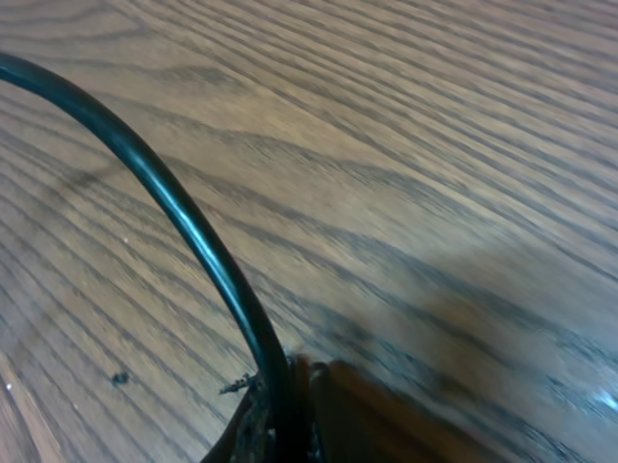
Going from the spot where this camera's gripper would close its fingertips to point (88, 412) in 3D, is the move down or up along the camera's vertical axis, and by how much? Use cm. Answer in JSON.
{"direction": "down", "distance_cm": 1.8}

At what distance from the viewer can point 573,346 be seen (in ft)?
0.29

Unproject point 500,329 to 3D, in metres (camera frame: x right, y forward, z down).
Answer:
(0.042, 0.093, 0.022)

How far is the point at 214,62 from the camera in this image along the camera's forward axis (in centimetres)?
14.9

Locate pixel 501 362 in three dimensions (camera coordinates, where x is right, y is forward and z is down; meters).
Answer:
(0.042, 0.091, 0.028)

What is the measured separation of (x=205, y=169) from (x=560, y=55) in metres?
0.11

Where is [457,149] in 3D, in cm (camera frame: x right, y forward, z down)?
(3.9, 10.9, -2.1)

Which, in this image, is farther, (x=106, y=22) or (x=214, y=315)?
(x=106, y=22)

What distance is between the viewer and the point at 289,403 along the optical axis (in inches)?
2.76

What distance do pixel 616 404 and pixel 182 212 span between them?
0.298 feet

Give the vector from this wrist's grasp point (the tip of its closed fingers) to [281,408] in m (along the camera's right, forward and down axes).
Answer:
(-0.004, -0.026, -0.005)

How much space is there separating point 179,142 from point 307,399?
0.10m

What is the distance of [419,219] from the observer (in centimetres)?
10.7

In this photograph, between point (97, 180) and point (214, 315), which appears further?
point (97, 180)

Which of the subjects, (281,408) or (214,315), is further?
(214,315)

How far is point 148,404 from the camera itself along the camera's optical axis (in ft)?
0.37

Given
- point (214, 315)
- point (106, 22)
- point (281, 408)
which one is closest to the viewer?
point (281, 408)

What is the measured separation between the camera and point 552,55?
0.359ft

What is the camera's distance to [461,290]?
98 millimetres

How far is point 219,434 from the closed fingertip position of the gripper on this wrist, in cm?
2.9

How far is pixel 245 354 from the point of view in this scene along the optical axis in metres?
0.11

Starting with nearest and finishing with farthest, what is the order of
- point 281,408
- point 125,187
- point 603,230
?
point 281,408, point 603,230, point 125,187

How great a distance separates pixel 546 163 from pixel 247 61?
99 millimetres

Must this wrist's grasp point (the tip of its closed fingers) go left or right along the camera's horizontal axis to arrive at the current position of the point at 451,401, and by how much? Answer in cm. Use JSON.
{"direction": "right", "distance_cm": 3.2}

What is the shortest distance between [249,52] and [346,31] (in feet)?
0.11

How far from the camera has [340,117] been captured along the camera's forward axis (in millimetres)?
124
